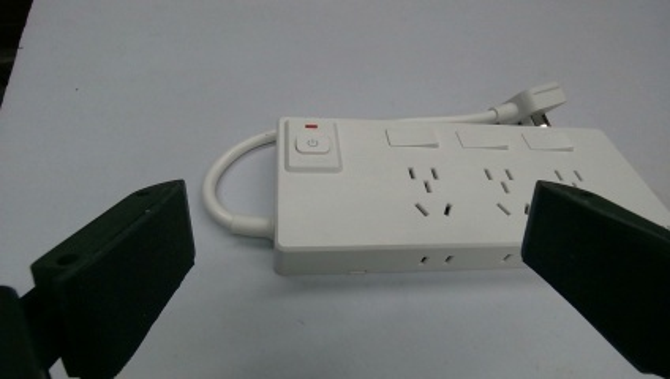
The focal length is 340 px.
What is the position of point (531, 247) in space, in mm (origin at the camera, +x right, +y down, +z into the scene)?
(52, 15, 91)

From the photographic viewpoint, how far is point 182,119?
0.735ft

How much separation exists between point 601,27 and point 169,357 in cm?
51.7

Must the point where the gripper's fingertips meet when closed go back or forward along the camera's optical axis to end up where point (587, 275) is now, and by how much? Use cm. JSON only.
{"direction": "back", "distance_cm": 3.6}

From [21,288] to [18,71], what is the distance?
0.168m

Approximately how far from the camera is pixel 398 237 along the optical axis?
0.159 meters

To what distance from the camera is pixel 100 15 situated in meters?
0.286

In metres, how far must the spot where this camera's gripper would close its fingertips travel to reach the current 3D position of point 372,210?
0.055

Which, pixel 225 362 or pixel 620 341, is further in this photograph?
pixel 225 362

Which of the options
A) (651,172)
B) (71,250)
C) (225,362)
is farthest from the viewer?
(651,172)

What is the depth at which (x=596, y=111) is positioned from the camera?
283 millimetres

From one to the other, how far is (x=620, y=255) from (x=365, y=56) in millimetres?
264

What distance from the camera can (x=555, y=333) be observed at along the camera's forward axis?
0.544ft

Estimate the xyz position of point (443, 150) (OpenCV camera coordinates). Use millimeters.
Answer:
(62, -22, 197)

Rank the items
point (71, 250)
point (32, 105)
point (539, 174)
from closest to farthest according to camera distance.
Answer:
1. point (71, 250)
2. point (539, 174)
3. point (32, 105)

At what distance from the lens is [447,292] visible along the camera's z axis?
0.172 m

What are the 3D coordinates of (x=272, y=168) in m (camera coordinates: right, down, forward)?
(-0.038, -0.013, 0.208)

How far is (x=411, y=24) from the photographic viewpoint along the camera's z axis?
0.343 metres

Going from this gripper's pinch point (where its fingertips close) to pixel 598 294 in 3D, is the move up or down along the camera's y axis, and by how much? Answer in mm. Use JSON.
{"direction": "down", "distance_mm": 21}

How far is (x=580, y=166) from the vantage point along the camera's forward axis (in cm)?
20.3

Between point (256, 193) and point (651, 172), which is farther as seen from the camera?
point (651, 172)

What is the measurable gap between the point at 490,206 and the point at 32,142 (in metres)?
0.259

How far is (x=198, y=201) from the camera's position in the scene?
187 mm

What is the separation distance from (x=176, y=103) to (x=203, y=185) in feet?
0.271

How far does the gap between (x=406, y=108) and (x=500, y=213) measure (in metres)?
0.118

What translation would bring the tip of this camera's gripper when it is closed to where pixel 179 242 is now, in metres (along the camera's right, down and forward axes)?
(-0.048, 0.011, -0.027)

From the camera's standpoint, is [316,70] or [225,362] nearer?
[225,362]
